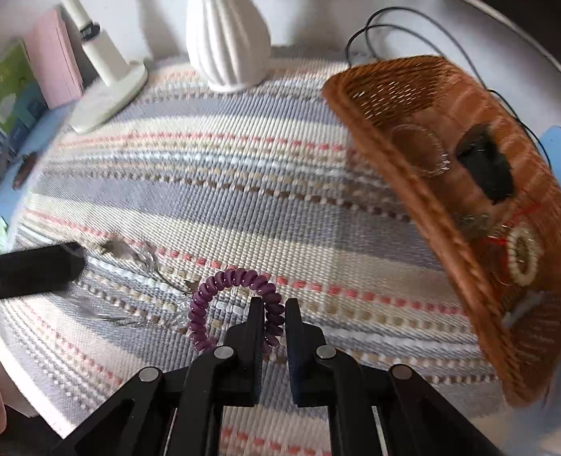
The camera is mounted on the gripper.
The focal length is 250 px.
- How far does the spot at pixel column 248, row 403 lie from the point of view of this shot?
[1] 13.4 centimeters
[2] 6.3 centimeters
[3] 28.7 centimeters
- [2] 6.3 centimeters
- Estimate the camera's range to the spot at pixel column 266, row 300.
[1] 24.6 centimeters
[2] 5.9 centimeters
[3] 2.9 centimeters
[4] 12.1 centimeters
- [4] 12.1 centimeters
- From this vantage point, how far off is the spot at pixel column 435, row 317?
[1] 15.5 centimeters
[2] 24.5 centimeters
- [1] 15.5 centimeters
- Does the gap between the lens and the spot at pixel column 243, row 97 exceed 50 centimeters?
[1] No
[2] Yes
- [1] No
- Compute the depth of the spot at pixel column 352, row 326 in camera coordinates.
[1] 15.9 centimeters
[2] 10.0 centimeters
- [1] 15.9 centimeters
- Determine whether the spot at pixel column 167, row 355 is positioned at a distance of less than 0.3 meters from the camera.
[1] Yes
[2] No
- [1] Yes
